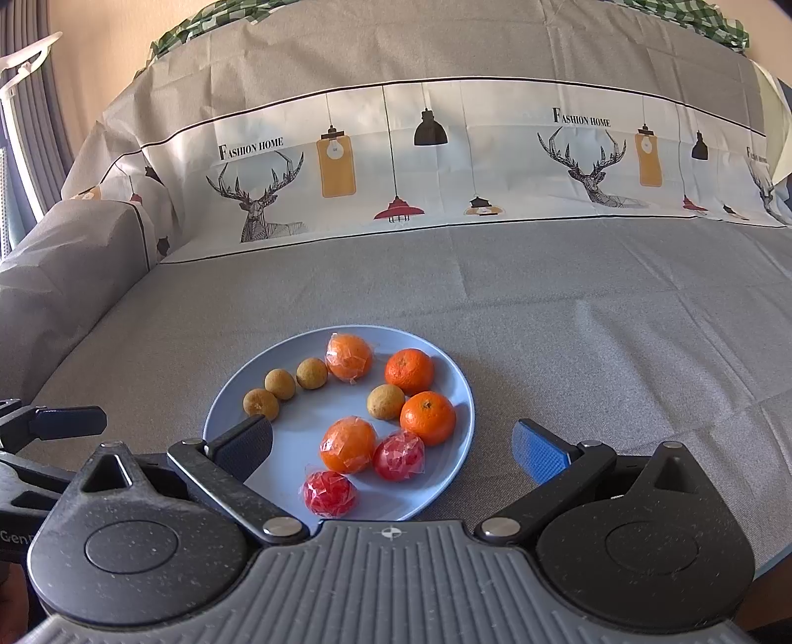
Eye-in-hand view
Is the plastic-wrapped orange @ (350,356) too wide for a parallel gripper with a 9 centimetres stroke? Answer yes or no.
no

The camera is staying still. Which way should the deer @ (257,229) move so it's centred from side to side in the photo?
right

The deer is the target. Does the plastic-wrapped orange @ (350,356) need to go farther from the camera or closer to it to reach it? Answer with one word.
farther

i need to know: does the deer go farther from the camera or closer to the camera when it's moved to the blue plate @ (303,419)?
closer

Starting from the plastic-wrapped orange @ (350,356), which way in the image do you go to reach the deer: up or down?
up

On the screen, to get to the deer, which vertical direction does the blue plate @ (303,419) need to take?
up

